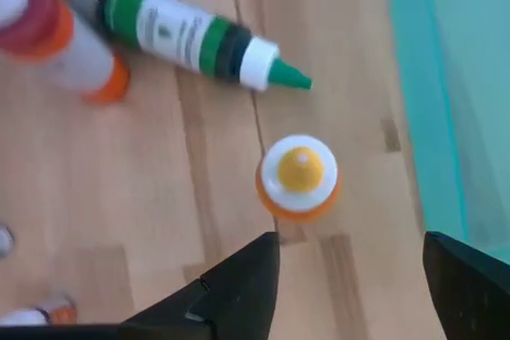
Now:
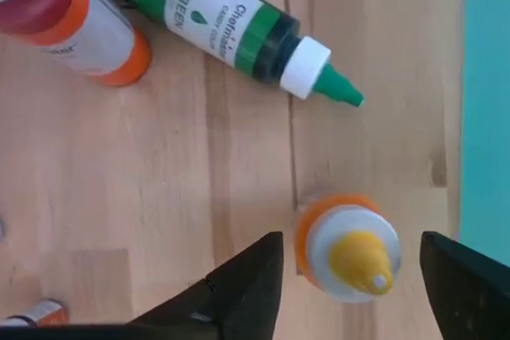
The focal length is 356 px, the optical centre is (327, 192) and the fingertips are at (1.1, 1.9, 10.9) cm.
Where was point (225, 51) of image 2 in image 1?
[190, 60]
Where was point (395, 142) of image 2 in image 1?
[349, 118]
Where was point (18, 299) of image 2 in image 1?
[30, 295]
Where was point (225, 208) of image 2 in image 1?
[207, 196]
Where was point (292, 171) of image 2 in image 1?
[262, 156]
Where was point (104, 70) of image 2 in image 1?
[91, 89]
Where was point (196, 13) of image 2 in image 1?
[162, 31]
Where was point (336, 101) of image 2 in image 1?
[292, 88]
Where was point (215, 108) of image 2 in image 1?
[189, 113]
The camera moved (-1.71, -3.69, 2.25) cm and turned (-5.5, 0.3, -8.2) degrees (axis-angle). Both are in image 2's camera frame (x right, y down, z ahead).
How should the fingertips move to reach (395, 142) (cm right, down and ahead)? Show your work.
Same point in image 1: (349, 118)
Lens distortion: small
With the camera's turn undone = (349, 118) rotated by (5.5, -0.3, 8.2) degrees = (361, 86)
Parallax in y = 86 − 142 = -56 px
Pixels from centre = 86 − 192 = -106 px
Depth = (focal length × move down − pixels from centre × move ahead) / parallax = (356 × (-3.69) − (-106) × 2.25) / (-56) = (-1313.64 − (-238.5)) / (-56) = -1075.14 / (-56) = 19.2 cm
Right of the camera = (x − centre x) × depth / focal length = (395 − 327) × 19.2 / 356 = 3.7 cm
Down from the camera = (y − centre y) × depth / focal length = (142 − 192) × 19.2 / 356 = -2.7 cm
From the fingertips = (right, down, depth) − fingertips = (3.7, -2.7, 19.2) − (1.1, 1.9, 10.9) = (2.6, -4.6, 8.3) cm
Would closing now pinch that exact spot? no
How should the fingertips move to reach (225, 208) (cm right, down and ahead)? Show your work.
Same point in image 1: (207, 196)
Lens distortion: small
With the camera's turn undone = (207, 196) rotated by (5.5, -0.3, 8.2) degrees = (207, 144)
Parallax in y = 144 − 208 = -64 px
Pixels from centre = 144 − 192 = -48 px
Depth = (focal length × move down − pixels from centre × move ahead) / parallax = (356 × (-3.69) − (-48) × 2.25) / (-64) = (-1313.64 − (-108)) / (-64) = -1205.64 / (-64) = 18.8 cm
Right of the camera = (x − centre x) × depth / focal length = (225 − 327) × 18.8 / 356 = -5.4 cm
Down from the camera = (y − centre y) × depth / focal length = (208 − 192) × 18.8 / 356 = 0.8 cm
From the fingertips = (right, down, depth) − fingertips = (-5.4, 0.8, 18.8) − (1.1, 1.9, 10.9) = (-6.5, -1.1, 7.9) cm
Would closing now pinch that exact spot? no
